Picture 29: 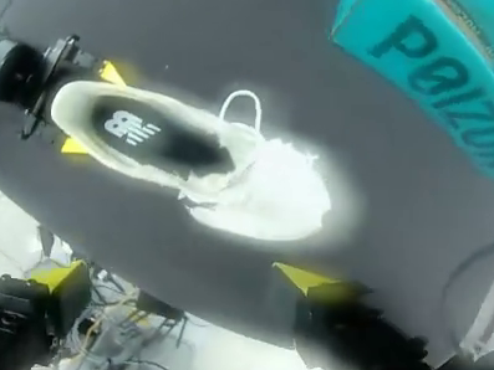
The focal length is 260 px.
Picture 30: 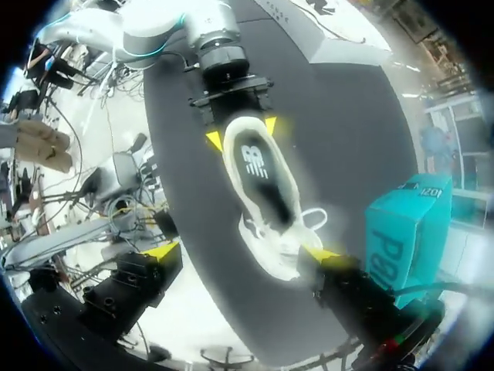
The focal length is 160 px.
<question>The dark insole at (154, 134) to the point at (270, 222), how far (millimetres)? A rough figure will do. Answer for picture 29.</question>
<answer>155 mm</answer>
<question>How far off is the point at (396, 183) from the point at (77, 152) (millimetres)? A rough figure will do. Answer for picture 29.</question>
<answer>426 mm</answer>
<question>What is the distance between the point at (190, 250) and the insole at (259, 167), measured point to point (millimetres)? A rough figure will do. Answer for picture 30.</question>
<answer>216 mm</answer>
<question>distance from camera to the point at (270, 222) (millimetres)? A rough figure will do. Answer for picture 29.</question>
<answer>254 mm</answer>
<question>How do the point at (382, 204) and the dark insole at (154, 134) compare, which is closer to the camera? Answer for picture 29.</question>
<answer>The dark insole at (154, 134)</answer>
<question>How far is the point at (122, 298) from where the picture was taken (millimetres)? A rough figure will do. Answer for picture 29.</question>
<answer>916 mm</answer>
